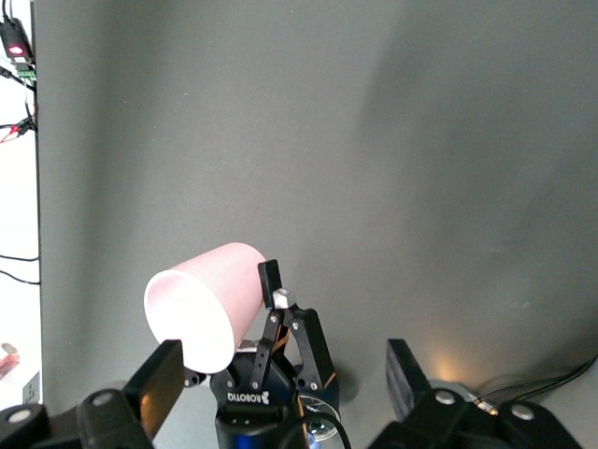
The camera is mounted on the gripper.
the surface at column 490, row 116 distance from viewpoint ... 54.8 cm
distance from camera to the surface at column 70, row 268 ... 79.0 cm
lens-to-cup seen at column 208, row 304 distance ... 26.3 cm
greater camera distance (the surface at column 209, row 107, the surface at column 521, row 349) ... the surface at column 521, row 349
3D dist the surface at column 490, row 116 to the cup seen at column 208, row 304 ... 50.7 cm
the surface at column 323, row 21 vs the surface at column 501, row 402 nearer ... the surface at column 323, row 21
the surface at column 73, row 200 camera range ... 70.2 cm
